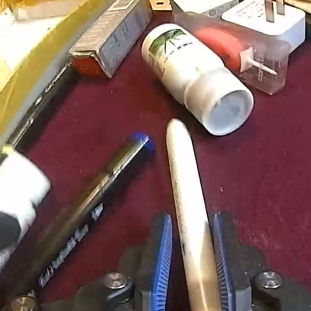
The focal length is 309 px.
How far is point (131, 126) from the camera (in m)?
0.179
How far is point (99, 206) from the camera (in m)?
0.139
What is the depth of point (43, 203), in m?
0.156
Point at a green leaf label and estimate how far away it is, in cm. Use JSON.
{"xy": [170, 41], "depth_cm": 16.7}
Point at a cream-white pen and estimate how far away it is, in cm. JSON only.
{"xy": [193, 228], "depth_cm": 11.4}
